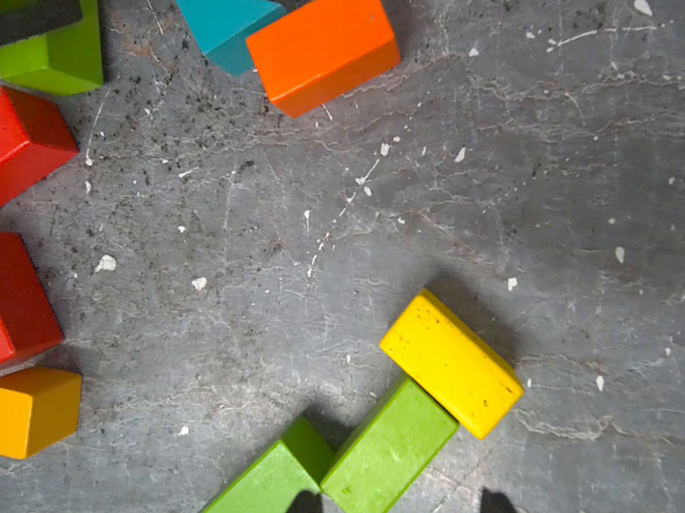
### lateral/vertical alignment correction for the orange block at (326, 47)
Shift 0.036 meters to the left and 0.071 meters up.

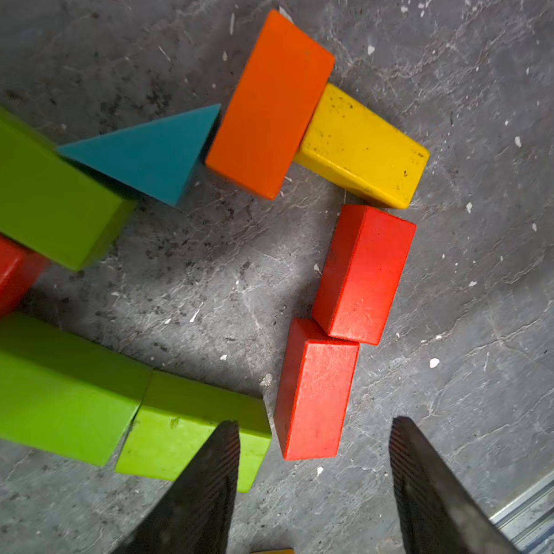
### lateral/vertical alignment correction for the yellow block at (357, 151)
Shift 0.018 meters to the right and 0.069 meters up.

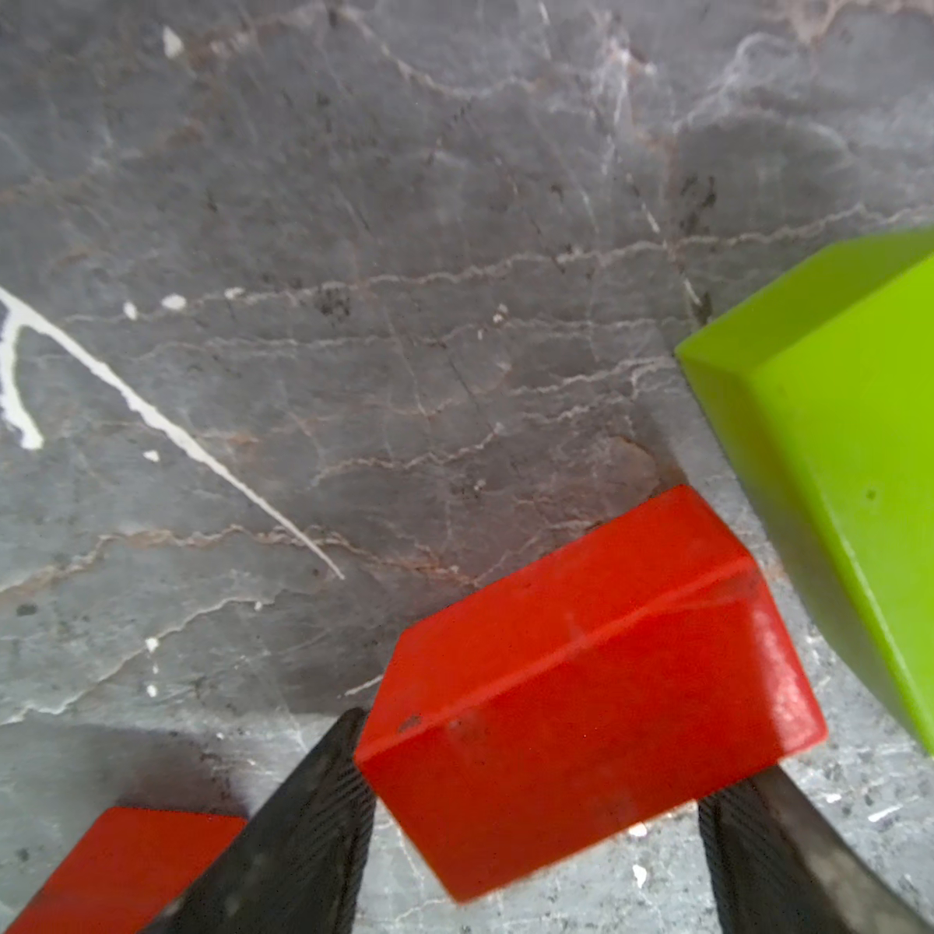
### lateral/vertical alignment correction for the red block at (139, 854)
Shift 0.075 meters to the left and 0.020 meters down.

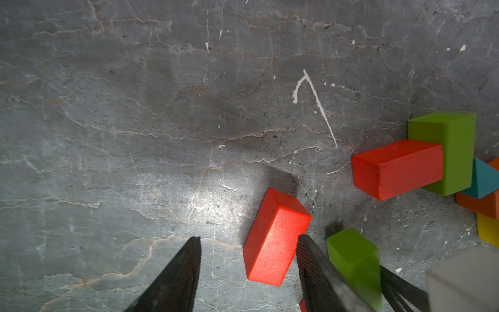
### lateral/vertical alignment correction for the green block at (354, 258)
Shift 0.083 meters to the right and 0.046 meters down.

